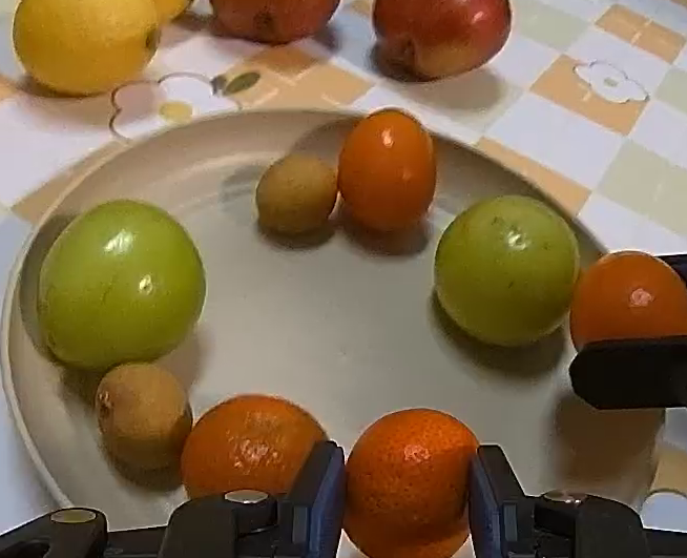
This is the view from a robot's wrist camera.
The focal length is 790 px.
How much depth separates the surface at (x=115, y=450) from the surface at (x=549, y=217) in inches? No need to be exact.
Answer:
~2 inches
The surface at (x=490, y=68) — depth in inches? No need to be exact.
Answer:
~15 inches
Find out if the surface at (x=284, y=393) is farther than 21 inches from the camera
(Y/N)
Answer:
N
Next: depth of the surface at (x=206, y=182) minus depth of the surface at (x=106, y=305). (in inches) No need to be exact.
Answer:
~3 inches
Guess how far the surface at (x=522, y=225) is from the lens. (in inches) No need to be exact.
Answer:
~9 inches
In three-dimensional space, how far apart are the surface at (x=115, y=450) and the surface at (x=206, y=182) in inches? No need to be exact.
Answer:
~4 inches
